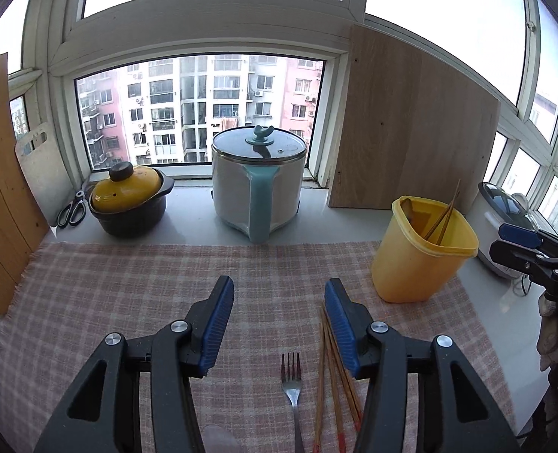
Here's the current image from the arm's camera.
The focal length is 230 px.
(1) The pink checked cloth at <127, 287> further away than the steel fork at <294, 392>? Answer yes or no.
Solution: Yes.
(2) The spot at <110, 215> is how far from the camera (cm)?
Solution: 31.0
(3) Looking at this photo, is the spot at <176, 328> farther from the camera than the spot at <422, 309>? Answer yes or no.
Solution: No.
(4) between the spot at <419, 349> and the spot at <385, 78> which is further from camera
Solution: spot at <385, 78>
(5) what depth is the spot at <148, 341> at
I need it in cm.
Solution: 7.1
